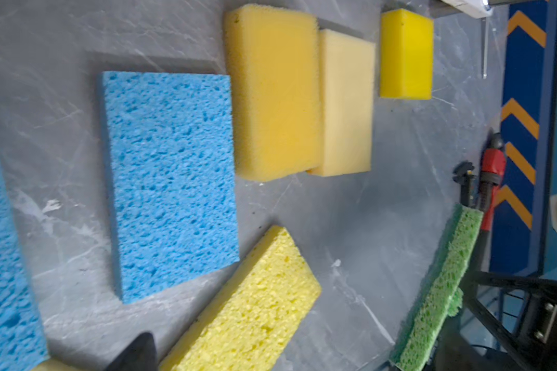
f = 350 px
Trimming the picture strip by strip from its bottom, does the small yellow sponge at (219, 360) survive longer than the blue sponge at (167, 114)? No.
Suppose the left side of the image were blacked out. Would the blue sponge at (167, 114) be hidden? Yes.
